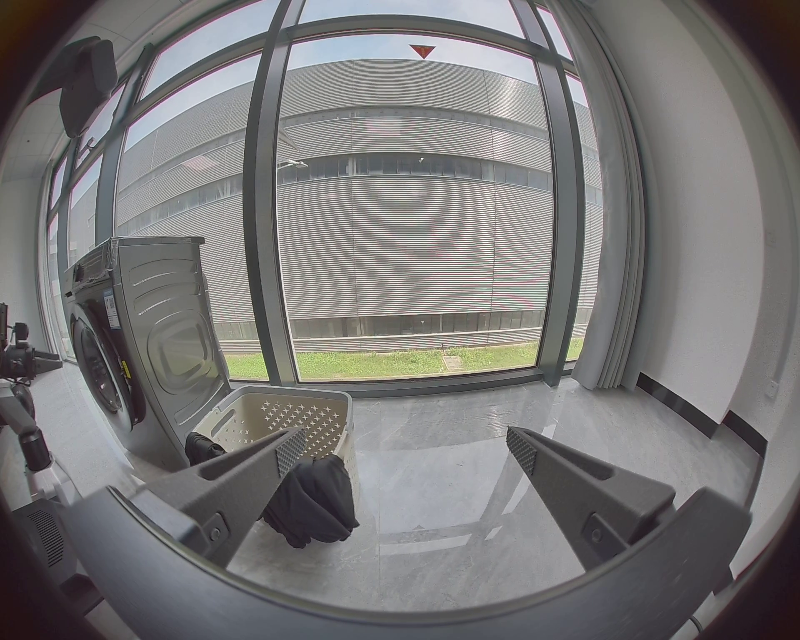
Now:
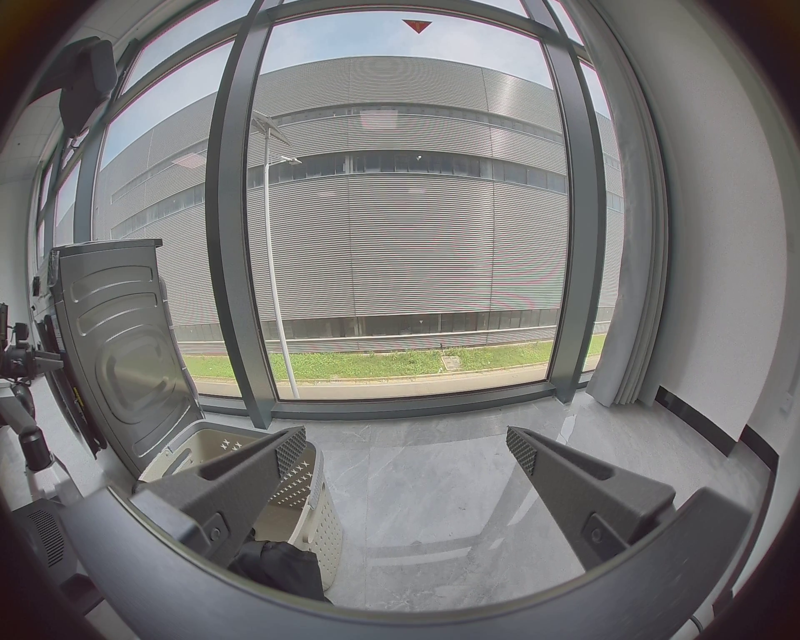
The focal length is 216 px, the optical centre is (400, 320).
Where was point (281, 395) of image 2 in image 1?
[301, 379]
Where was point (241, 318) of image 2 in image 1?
[271, 308]
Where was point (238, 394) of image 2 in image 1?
[263, 377]
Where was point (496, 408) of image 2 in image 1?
[489, 389]
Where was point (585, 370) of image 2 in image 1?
[569, 360]
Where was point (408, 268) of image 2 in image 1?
[413, 268]
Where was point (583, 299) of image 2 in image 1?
[565, 294]
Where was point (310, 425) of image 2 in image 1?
hidden
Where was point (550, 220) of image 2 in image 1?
[535, 227]
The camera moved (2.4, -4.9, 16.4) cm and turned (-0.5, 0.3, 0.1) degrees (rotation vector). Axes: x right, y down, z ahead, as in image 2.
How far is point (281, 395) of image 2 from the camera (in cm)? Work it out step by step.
In image 1: (301, 379)
Lens distortion: too large to triangulate
Estimated depth: about 91.9 cm
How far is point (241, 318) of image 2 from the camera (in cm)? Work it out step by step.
In image 1: (271, 308)
Lens distortion: too large to triangulate
Estimated depth: about 69.6 cm
